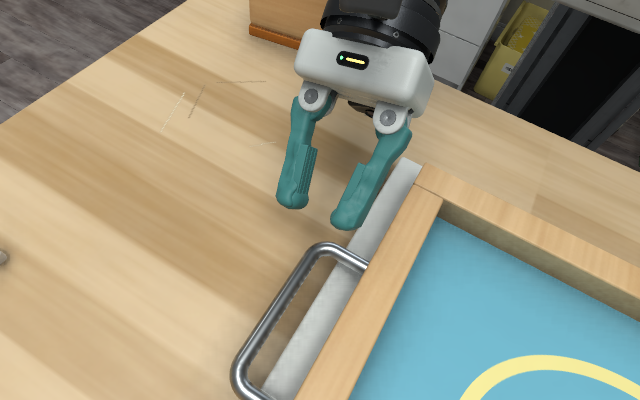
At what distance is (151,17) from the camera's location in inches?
72.99

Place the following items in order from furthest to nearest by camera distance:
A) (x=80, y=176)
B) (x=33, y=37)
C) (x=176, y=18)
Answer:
1. (x=33, y=37)
2. (x=176, y=18)
3. (x=80, y=176)

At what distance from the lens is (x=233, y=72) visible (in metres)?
0.408

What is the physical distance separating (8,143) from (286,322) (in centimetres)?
27.1

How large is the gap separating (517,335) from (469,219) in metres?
0.083

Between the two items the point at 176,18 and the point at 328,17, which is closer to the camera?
the point at 328,17

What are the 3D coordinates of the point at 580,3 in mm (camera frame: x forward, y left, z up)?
(446, -286, 216)

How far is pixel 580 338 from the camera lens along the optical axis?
0.889ft

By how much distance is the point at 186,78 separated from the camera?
39.6 cm

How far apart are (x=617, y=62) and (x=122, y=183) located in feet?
2.606

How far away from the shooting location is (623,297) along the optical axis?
273 millimetres

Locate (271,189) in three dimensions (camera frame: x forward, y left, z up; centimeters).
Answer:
(33.6, 4.0, 0.9)

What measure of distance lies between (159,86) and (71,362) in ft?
0.814

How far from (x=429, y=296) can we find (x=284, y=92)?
0.783ft

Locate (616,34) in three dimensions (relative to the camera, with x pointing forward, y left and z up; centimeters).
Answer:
(66.7, -48.7, 27.2)

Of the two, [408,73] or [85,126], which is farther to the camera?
[85,126]

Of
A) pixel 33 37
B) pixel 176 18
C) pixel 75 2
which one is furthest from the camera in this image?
pixel 75 2

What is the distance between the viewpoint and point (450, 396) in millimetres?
242

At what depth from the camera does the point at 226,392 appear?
25.1 centimetres

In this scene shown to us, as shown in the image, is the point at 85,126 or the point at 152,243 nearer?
the point at 152,243

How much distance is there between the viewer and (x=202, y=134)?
1.181 ft

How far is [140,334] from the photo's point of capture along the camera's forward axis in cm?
26.4

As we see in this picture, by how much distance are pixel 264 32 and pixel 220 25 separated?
5.3cm
